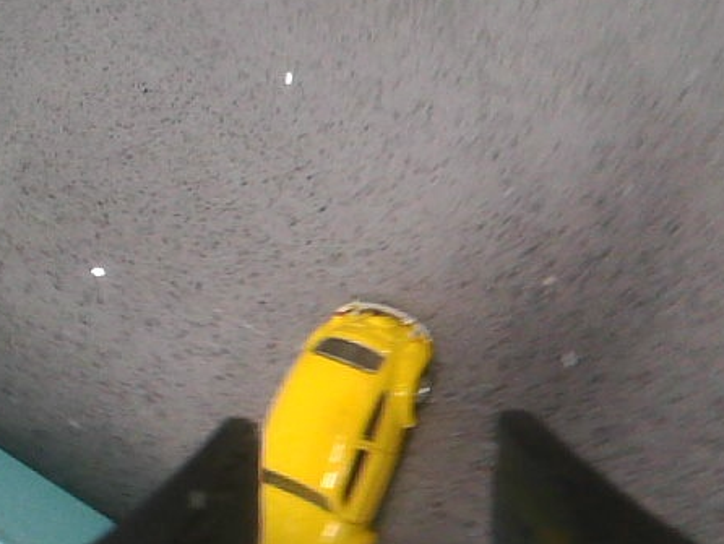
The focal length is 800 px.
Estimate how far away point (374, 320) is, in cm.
29.6
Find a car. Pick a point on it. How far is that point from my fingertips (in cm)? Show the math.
Where the fingertips would meet: at (366, 509), depth ~ 11.6 cm
Car: at (356, 387), depth ~ 27.4 cm
Forward = object depth - fingertip depth = 27.4 - 11.6 = 15.8 cm
Right of the fingertips ~ -0.4 cm
Down from the fingertips ~ 0.3 cm
Total distance = sqrt(forward**2 + right**2 + down**2) = sqrt(15.8**2 + (-0.4)**2 + 0.3**2) = 15.8 cm
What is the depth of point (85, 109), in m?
0.41
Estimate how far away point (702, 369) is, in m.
0.27
